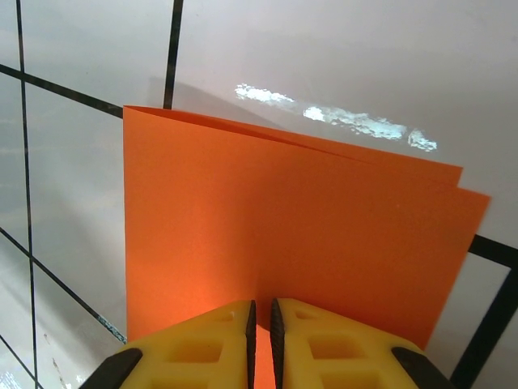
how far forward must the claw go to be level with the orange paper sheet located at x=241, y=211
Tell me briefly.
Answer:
Looks like 11 millimeters.
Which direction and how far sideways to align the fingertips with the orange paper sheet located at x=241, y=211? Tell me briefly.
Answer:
Estimate: 7 millimeters left.
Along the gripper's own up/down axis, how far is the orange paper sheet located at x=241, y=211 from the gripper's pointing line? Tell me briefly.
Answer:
Roughly 29 millimeters up.
